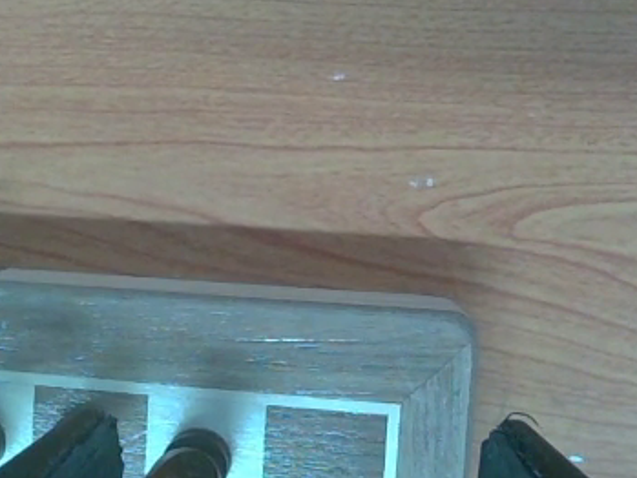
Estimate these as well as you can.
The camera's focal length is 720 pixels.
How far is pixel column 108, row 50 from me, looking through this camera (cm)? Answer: Around 20.3 cm.
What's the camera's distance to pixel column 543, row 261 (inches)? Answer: Around 8.0 in.
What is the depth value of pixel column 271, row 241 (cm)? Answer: Around 20.5 cm.
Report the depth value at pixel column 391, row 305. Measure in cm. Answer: Around 18.4 cm.
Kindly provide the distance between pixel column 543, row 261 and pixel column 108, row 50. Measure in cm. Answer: Around 13.8 cm.
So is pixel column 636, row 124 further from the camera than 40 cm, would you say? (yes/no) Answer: No.
